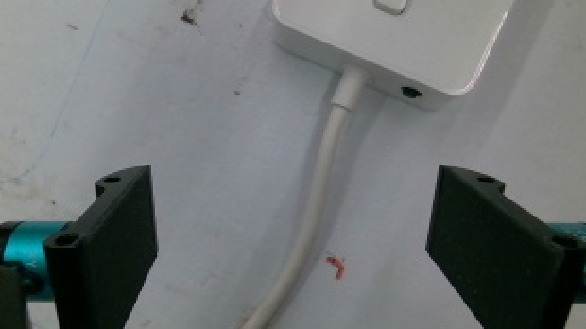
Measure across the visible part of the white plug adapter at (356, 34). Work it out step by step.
Actual span ≈ 8.5 cm
Edges: (278, 34), (496, 34)
Apparent span = 496 - 278 = 218 px
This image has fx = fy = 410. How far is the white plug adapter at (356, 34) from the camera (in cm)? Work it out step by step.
Distance from the camera = focal length · actual span / apparent span = 410 · 8.5 / 218 = 16.0 cm
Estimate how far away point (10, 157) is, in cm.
20.3
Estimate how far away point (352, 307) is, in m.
0.191
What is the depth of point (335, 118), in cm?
17.6
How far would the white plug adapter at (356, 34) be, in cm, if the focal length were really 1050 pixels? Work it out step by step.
Distance from the camera = focal length · actual span / apparent span = 1050 · 8.5 / 218 = 40.9 cm
